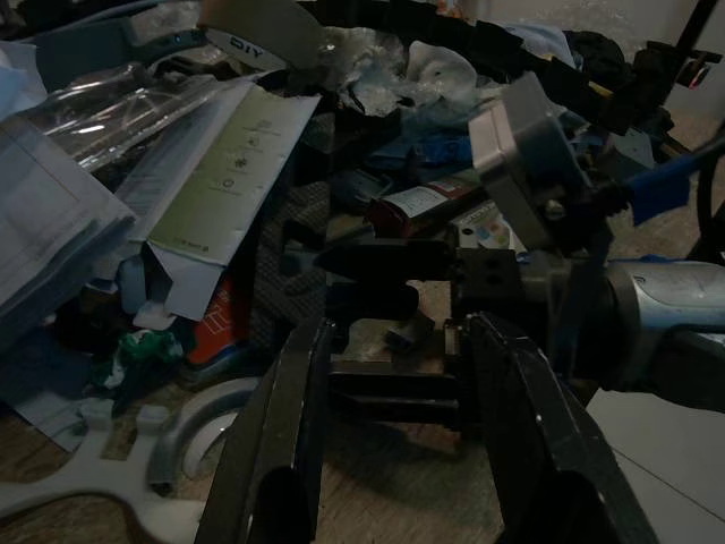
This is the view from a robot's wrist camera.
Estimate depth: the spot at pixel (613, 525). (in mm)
63 millimeters from the camera.
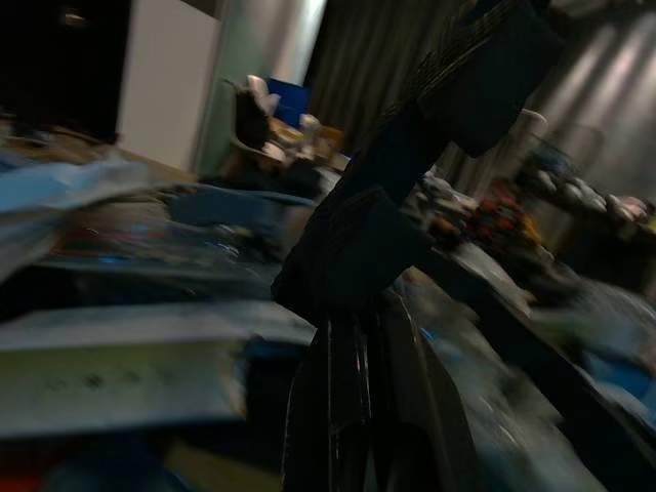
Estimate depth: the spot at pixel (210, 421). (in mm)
180 millimeters from the camera.
